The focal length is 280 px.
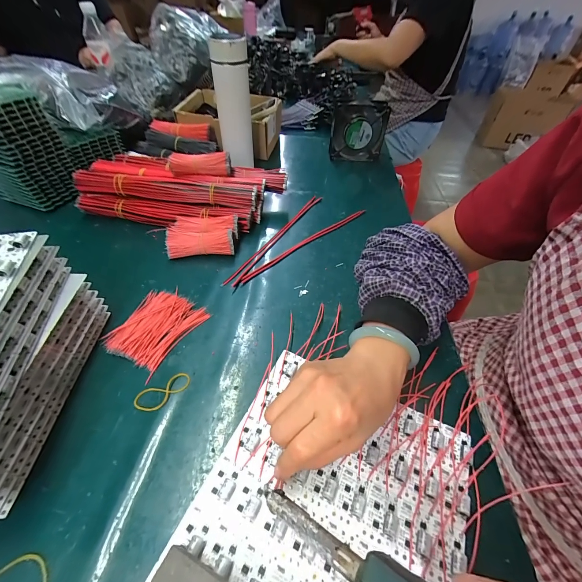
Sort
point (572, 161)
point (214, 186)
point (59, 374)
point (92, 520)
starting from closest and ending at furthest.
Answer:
point (572, 161) → point (92, 520) → point (59, 374) → point (214, 186)

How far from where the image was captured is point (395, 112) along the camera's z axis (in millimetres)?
1177

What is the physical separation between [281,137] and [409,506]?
87.6cm

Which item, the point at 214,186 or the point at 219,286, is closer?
the point at 219,286

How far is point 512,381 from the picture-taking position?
253 millimetres

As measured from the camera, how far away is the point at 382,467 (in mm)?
250

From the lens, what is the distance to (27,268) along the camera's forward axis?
0.265m

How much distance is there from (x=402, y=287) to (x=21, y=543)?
0.381 m

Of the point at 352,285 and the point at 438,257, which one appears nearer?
the point at 438,257

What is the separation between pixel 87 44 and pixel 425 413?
128.2 cm

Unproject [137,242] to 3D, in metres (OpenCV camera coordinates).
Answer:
(-0.254, -0.080, 0.462)

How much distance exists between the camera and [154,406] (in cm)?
28.0

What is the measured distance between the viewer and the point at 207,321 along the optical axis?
35.5cm

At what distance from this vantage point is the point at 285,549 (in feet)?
0.699

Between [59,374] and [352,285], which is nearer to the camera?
[59,374]

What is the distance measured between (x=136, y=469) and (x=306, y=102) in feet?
3.371

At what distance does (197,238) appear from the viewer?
43.0 centimetres

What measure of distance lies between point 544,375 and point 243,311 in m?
0.300

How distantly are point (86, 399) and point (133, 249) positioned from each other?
244 millimetres

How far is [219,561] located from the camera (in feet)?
0.668

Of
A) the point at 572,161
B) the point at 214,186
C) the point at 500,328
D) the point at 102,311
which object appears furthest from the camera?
the point at 214,186

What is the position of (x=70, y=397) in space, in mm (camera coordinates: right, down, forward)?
(-228, 110, 289)

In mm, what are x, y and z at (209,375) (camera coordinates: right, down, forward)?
(-90, 93, 308)
